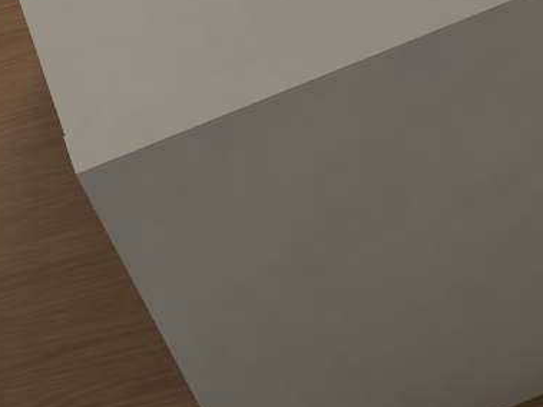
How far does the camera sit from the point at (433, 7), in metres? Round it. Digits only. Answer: 0.31
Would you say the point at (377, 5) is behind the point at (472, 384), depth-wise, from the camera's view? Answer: No.
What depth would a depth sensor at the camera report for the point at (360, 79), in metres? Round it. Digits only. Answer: 0.31
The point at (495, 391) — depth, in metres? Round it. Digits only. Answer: 0.59
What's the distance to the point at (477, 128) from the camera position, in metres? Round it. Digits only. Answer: 0.36
